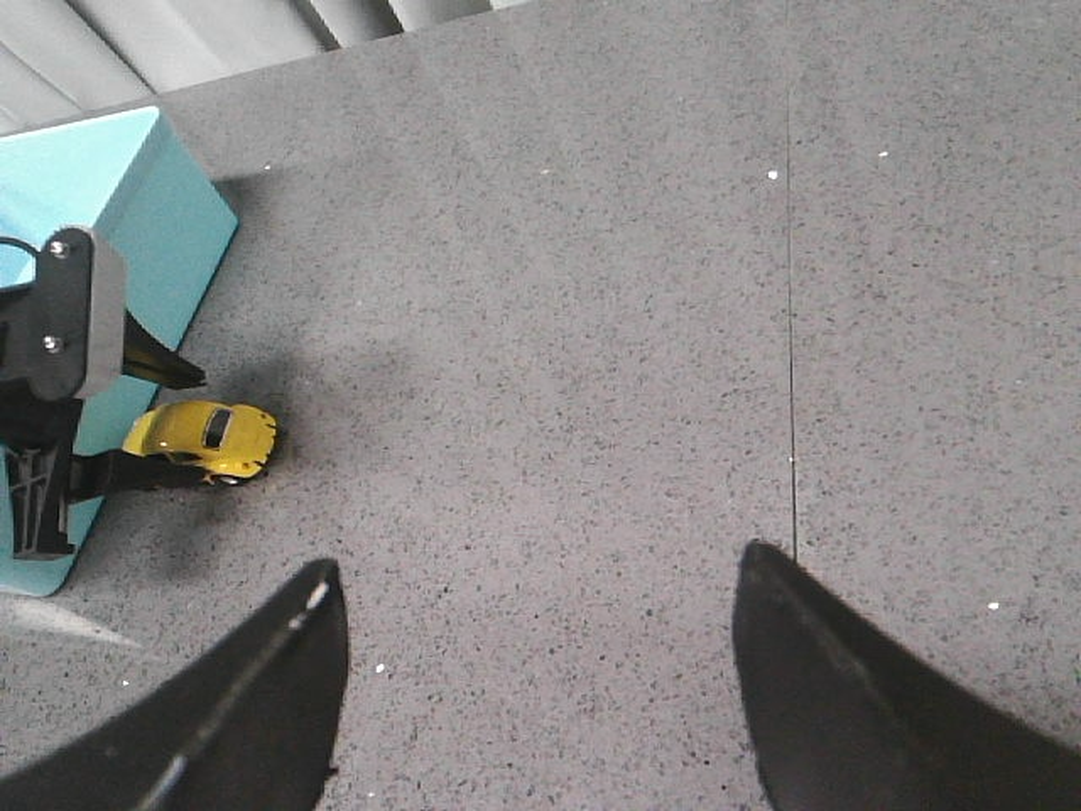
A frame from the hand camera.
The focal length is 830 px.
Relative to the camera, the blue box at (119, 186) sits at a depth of 528 mm.
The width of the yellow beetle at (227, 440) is 37 mm.
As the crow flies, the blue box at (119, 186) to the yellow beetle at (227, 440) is 188 mm.
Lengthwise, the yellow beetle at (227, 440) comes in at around 78 mm.
